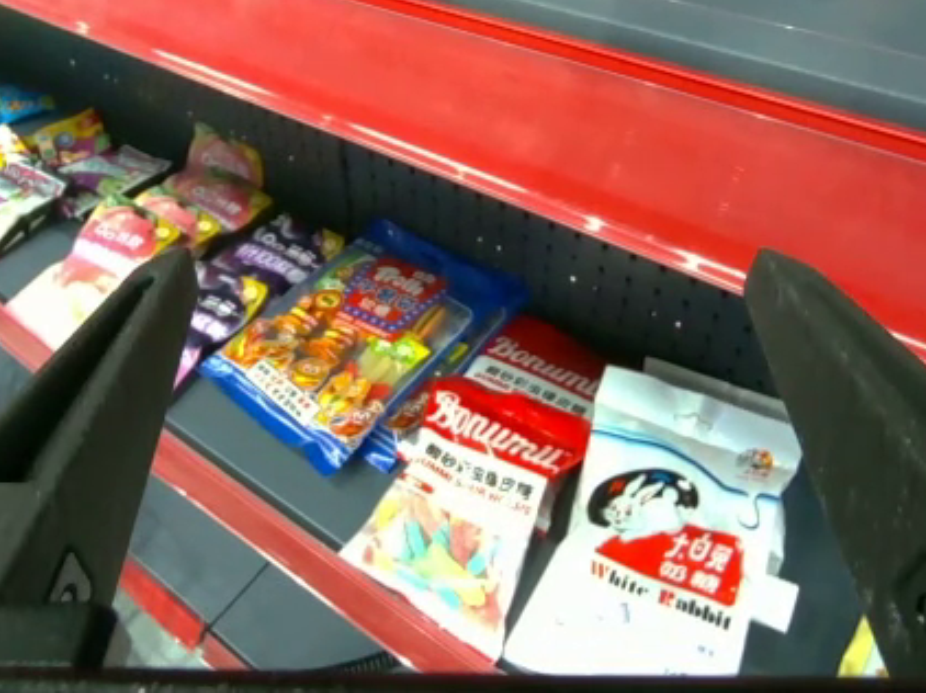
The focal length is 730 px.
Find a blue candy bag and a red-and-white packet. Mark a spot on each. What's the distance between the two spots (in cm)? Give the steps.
Blue candy bag: pixel (323, 362), depth ≈ 60.3 cm
Red-and-white packet: pixel (442, 540), depth ≈ 50.4 cm
Gap in the image plane ≈ 14.9 cm
Depth gap = 60.3 - 50.4 = 9.9 cm
Straight-line distance = √(gap in the image plane² + depth gap²) = √(14.9² + 9.9²) = 17.9 cm
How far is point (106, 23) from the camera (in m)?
0.247
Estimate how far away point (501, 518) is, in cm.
49.6
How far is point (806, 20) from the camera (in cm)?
16.3
